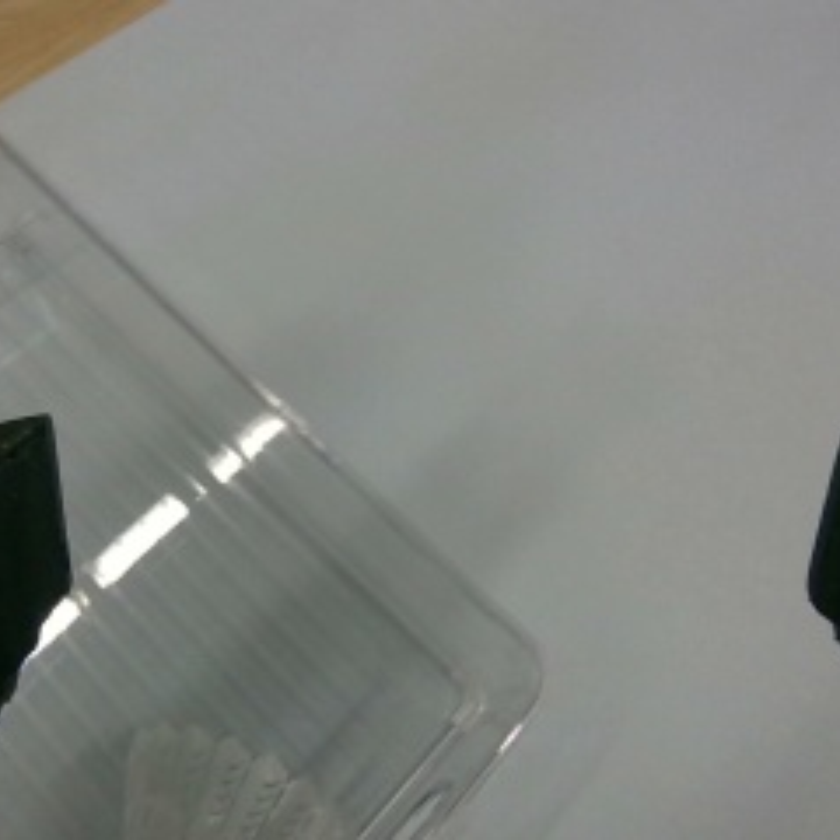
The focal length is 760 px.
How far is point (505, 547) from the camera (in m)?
0.258
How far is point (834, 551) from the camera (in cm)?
8.5
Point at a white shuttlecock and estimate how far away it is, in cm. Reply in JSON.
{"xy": [211, 792], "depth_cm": 22.3}
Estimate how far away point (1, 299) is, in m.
0.285
